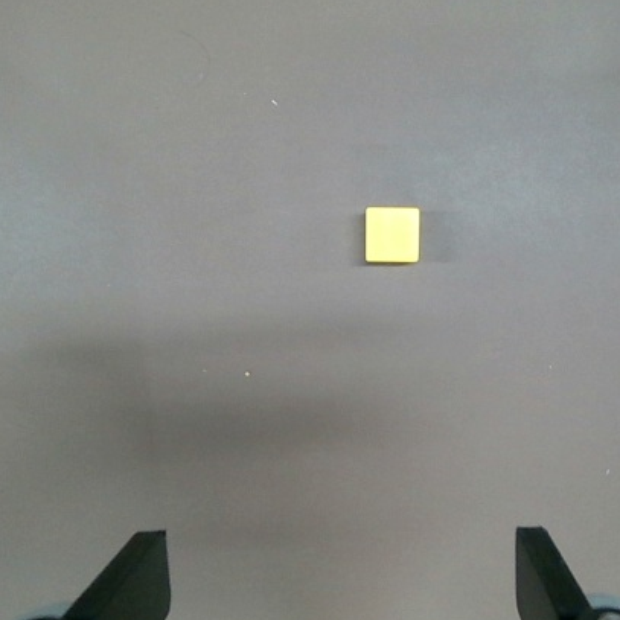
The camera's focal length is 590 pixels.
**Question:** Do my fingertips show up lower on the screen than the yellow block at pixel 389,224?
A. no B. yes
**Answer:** B

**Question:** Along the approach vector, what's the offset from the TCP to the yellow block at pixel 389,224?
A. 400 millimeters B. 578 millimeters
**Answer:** A

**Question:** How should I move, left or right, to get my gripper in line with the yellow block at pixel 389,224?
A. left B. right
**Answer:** B

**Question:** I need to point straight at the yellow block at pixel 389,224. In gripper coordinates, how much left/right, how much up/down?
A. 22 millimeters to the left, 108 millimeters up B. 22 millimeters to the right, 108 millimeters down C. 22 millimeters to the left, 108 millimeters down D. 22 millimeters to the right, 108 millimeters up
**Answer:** D

